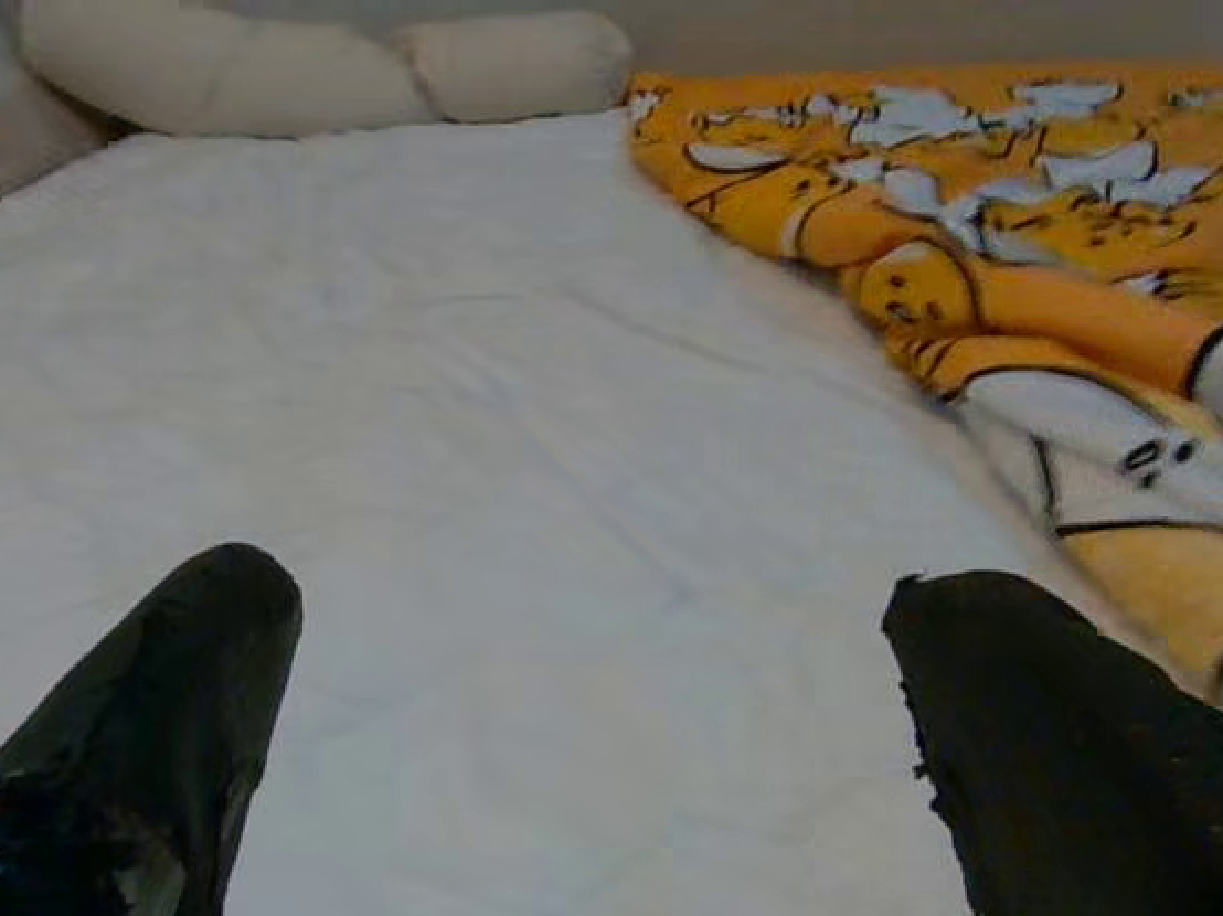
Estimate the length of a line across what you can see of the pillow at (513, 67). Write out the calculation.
Real span ≈ 27.0 cm
Edges: (415, 73), (629, 61)
Span in pixels = sqrt((629 - 415)^2 + (73 - 61)^2) = 214 px
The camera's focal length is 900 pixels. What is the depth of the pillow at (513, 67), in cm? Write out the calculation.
Distance = focal length * real span / span in pixels = 900 * 27.0 / 214 = 113.6 cm
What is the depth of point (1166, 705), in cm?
6.9
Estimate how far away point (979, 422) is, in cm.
47.0
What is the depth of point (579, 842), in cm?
31.6
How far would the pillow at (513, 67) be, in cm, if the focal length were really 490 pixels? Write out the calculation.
Distance = focal length * real span / span in pixels = 490 * 27.0 / 214 = 61.8 cm
